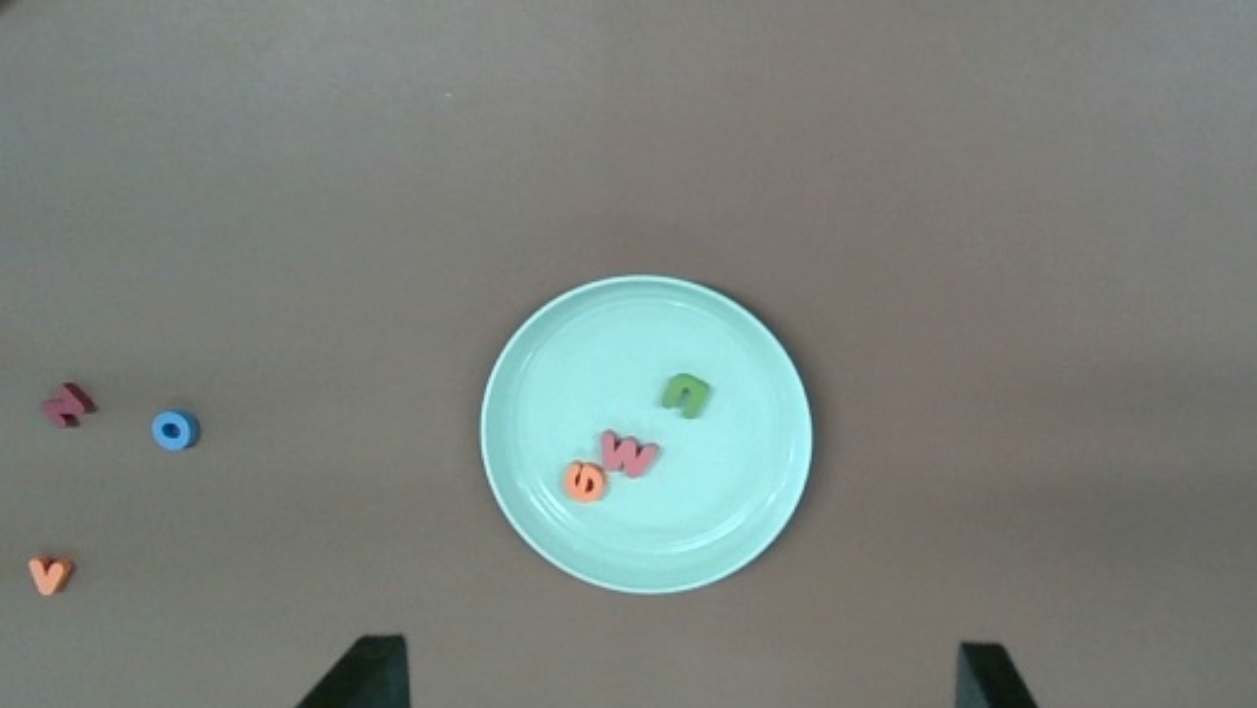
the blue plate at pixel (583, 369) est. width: 19.7 centimeters
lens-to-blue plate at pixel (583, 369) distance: 57.1 centimeters
